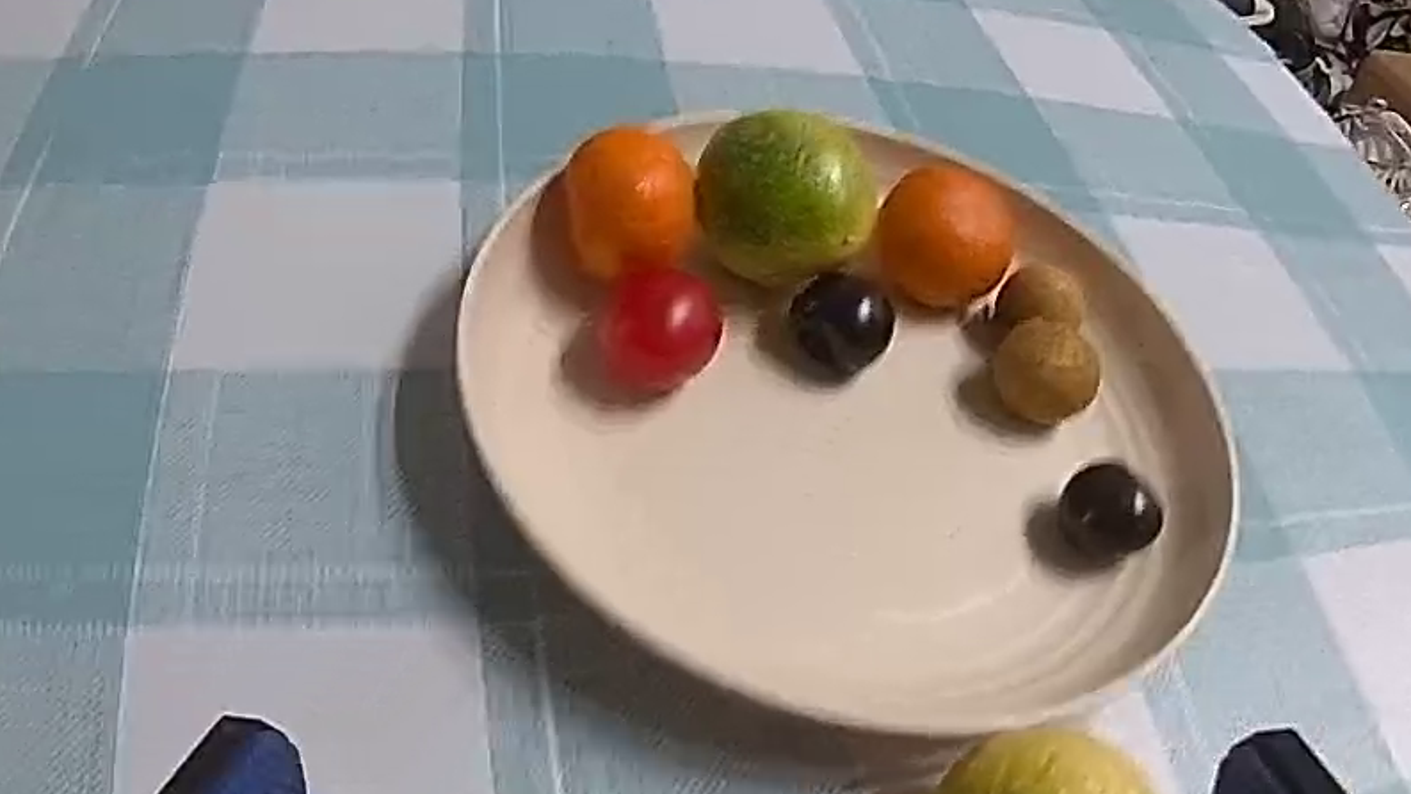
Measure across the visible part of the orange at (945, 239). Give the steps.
Actual size ≈ 4.6 cm
Edges: (945, 166), (945, 308)
Size in pixels = 308 - 166 = 142 px
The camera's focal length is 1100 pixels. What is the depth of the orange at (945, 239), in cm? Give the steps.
Distance from the camera = focal length × actual size / size in pixels = 1100 × 4.6 / 142 = 35.6 cm
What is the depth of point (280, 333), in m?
0.288
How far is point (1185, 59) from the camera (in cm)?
55.7
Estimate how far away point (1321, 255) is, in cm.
45.3
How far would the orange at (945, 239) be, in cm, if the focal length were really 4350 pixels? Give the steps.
Distance from the camera = focal length × actual size / size in pixels = 4350 × 4.6 / 142 = 140.9 cm
